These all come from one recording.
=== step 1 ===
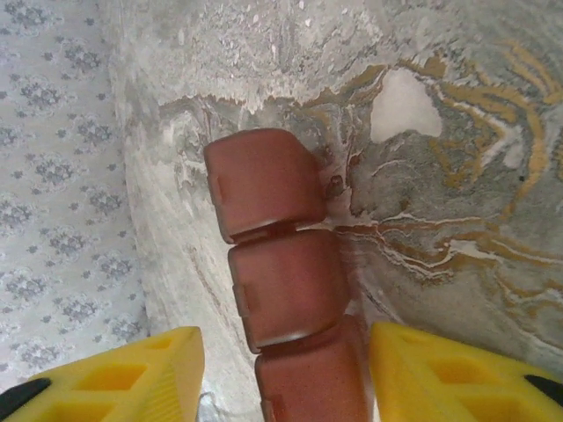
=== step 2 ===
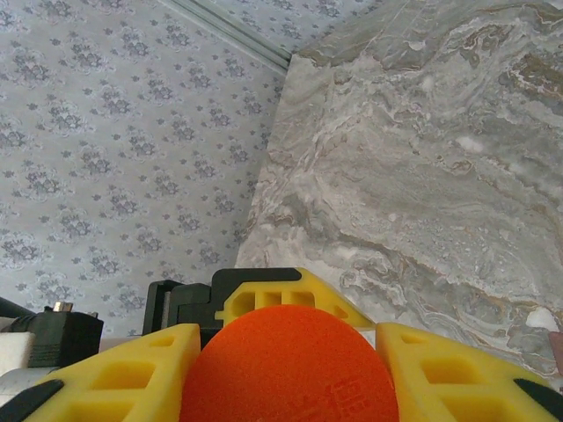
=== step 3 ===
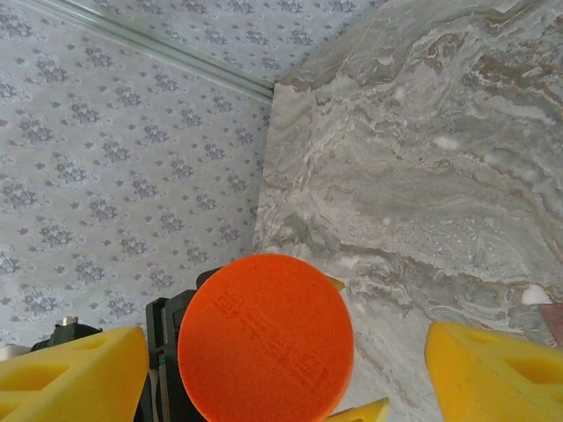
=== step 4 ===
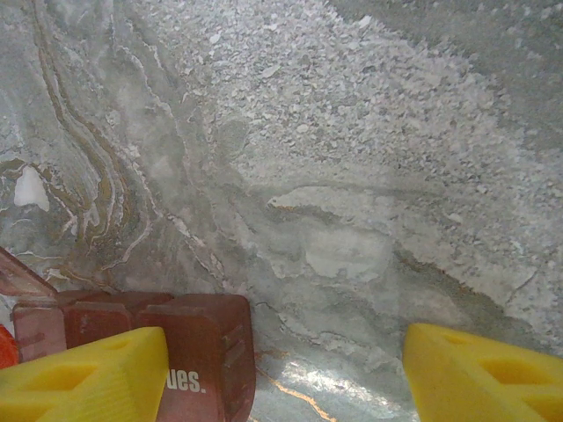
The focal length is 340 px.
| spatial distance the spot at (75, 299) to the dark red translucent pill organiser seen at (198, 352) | 5 cm |
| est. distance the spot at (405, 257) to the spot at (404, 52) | 6 cm |
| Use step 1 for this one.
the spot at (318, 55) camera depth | 11 cm |
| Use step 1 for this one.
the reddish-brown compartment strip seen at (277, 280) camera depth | 9 cm |
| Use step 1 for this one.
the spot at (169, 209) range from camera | 31 cm |
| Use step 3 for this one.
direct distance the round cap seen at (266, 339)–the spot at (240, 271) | 2 cm |
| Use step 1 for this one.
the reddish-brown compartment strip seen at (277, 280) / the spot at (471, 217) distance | 5 cm |
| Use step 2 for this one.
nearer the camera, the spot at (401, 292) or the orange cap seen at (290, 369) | The orange cap seen at (290, 369) |
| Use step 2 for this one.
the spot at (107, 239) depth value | 63 cm |
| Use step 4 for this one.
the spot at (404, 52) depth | 9 cm |
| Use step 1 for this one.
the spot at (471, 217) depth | 7 cm |
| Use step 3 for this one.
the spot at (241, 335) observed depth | 9 cm |
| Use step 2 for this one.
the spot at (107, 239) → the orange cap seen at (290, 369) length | 64 cm |
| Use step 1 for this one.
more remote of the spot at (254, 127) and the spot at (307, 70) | The spot at (254, 127) |
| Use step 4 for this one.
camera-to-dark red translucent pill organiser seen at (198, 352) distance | 9 cm |
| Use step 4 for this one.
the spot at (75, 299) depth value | 11 cm |
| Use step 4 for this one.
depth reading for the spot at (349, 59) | 10 cm |
